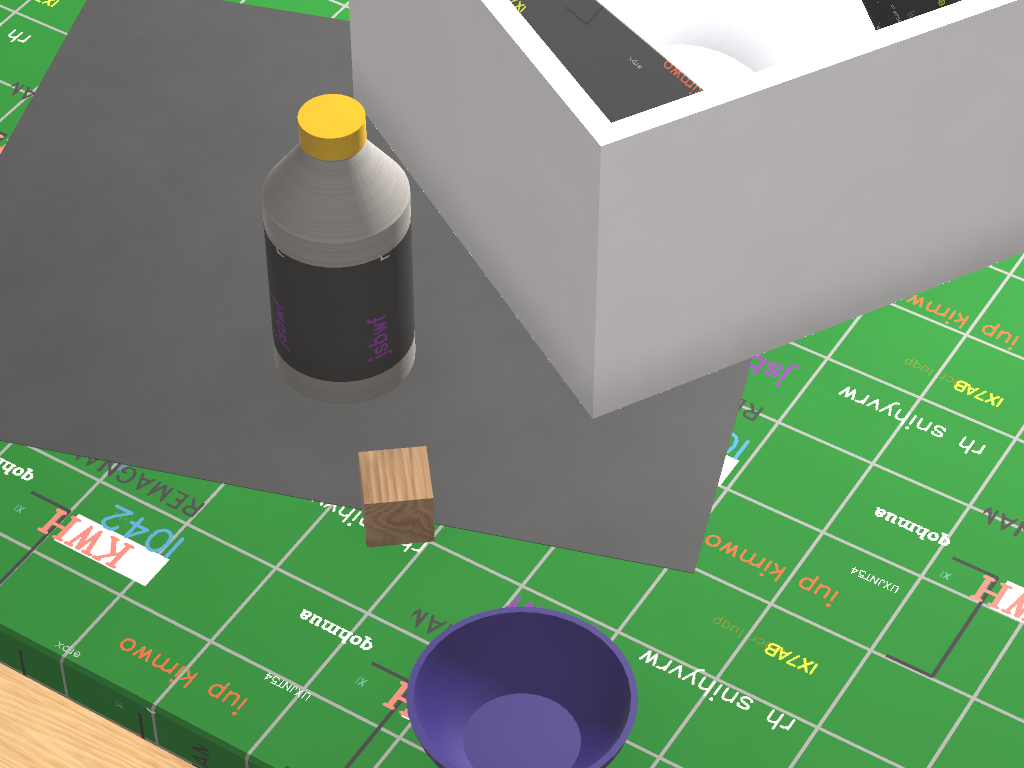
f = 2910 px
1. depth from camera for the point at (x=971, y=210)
about 4.6 ft
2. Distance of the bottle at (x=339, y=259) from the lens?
about 4.3 ft
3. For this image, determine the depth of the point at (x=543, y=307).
about 4.5 ft
